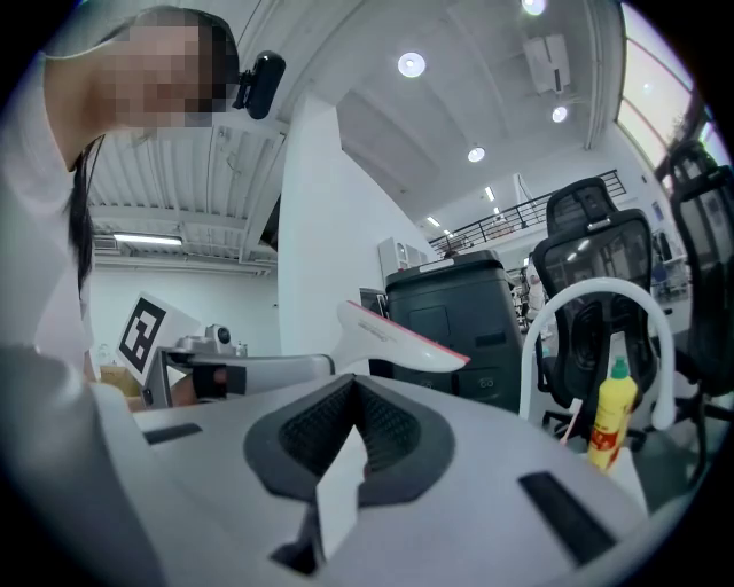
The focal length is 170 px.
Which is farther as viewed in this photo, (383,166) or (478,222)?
(478,222)

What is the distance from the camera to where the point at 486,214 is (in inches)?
177.27

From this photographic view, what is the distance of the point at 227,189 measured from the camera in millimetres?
1662

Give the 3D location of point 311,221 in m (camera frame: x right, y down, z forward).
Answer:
(-0.167, -0.242, 0.556)

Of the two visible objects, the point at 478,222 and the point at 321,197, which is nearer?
the point at 321,197

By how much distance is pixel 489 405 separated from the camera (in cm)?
47.0

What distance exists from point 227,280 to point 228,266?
27.0 cm

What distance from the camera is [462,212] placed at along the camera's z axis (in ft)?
16.186

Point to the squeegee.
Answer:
(401,338)

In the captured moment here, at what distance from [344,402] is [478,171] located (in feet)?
20.637

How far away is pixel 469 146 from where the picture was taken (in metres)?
3.279

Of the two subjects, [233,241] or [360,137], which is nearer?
[233,241]

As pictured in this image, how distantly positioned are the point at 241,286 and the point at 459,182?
641.3 centimetres

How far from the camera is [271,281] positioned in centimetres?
349.0

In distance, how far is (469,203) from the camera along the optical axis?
4.703 m

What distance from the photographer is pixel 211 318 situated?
257.0 cm

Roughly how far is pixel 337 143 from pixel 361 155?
3.922m

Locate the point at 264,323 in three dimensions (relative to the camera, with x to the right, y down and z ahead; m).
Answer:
(-1.934, 0.631, 3.207)
